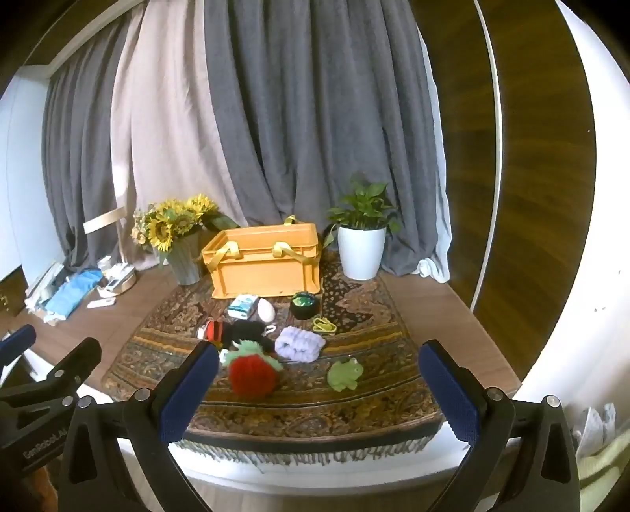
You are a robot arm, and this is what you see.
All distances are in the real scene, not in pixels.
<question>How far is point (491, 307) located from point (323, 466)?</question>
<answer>47.9 cm</answer>
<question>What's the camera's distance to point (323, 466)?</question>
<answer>33.3 cm</answer>
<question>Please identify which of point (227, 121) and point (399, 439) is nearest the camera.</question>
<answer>point (399, 439)</answer>
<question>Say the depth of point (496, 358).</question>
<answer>37.8 cm</answer>
